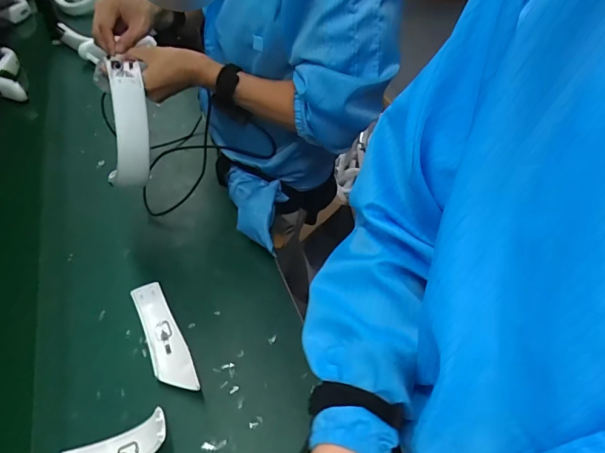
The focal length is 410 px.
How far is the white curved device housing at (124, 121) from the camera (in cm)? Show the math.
Opposite edges: (125, 61), (130, 186)
Physical size ≈ 17.9 cm
Size in pixels = √((130 − 125)² + (186 − 61)²) = 125 px
Depth = focal length × physical size / size in pixels = 410 × 17.9 / 125 = 58.7 cm
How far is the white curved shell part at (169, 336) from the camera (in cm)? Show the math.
Opposite edges: (147, 283), (180, 388)
Physical size ≈ 16.1 cm
Size in pixels = √((180 − 147)² + (388 − 283)²) = 110 px
Depth = focal length × physical size / size in pixels = 410 × 16.1 / 110 = 60.0 cm
